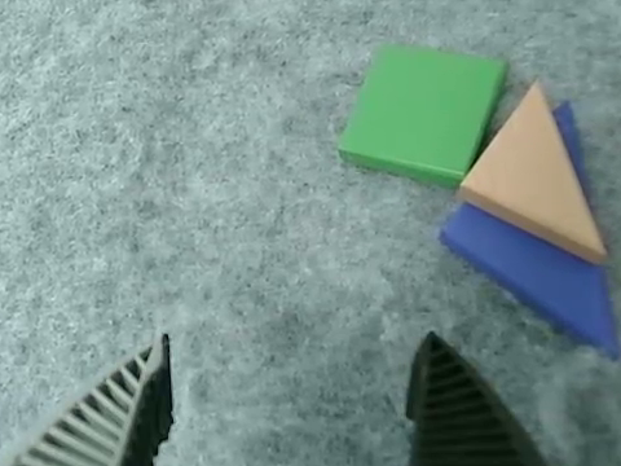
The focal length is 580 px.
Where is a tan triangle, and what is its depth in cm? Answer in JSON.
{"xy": [522, 179], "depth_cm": 14.2}
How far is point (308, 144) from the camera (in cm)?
17.8
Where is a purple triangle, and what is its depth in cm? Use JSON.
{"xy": [564, 288], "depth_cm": 13.8}
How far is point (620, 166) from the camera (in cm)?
15.1
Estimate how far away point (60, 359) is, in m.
0.18
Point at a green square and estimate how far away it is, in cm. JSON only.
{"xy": [424, 106], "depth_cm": 16.3}
